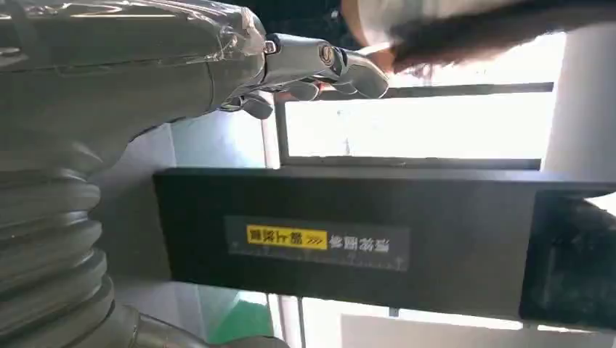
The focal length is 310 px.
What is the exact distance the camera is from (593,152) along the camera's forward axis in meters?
1.723

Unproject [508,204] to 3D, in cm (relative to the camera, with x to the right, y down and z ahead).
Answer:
(16.8, 2.6, 26.4)

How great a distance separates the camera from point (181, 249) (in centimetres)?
37.1

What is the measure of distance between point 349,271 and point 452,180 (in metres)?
0.135

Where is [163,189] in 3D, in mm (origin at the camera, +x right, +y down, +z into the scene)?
(-170, 17, 354)

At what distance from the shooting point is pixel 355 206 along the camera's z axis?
300 millimetres

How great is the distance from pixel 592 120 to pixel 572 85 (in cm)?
22.2

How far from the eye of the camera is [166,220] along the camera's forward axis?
1.196 feet

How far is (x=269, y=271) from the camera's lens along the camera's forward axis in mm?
346

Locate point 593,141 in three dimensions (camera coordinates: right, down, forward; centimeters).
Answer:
(157.5, -18.7, 171.9)

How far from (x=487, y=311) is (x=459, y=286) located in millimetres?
35

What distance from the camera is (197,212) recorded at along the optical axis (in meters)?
0.351

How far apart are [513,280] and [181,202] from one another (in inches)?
13.55

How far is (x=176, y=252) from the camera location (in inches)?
14.72

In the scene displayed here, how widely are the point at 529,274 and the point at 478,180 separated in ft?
0.320

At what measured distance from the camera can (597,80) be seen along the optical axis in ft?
5.511

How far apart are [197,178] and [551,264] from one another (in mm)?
349

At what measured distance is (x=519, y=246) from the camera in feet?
0.883
